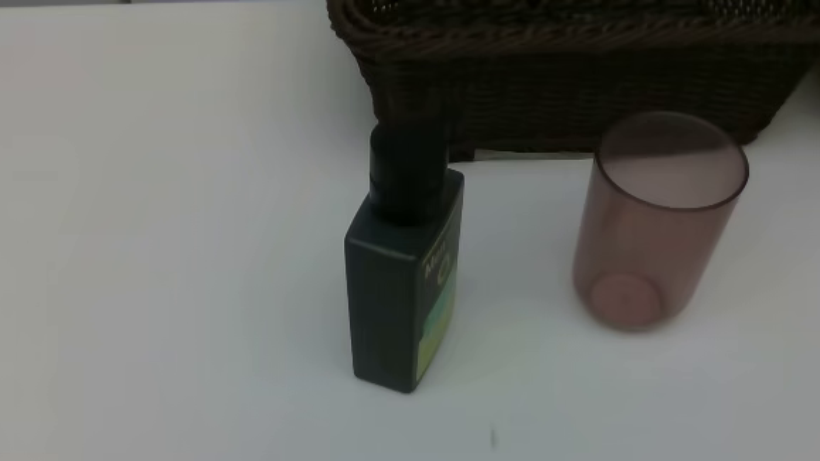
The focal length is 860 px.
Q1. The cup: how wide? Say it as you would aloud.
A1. Six centimetres

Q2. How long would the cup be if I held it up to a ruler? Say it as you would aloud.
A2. Eleven centimetres

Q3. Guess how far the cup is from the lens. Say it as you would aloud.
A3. Thirty-eight centimetres

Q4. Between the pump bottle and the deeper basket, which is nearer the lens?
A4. The pump bottle

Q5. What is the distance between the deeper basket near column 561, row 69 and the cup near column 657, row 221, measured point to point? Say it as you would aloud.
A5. Thirteen centimetres

